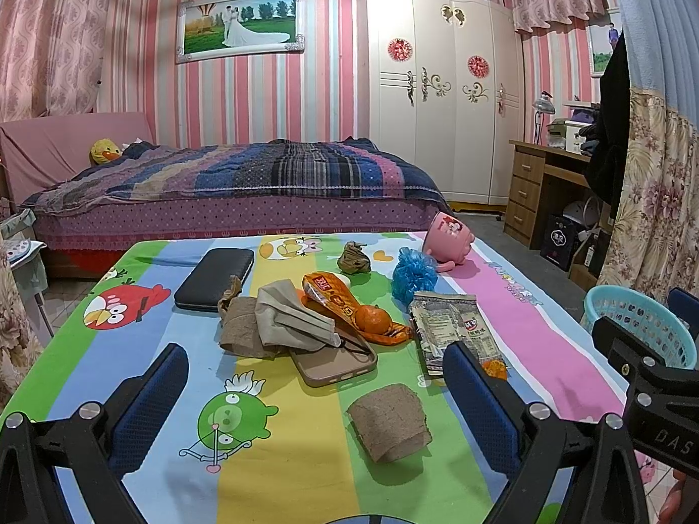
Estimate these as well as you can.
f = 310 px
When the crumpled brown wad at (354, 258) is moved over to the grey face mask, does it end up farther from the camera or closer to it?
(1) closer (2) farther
1
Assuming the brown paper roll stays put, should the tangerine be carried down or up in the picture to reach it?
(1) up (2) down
2
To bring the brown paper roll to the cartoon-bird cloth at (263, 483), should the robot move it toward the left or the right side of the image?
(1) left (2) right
1
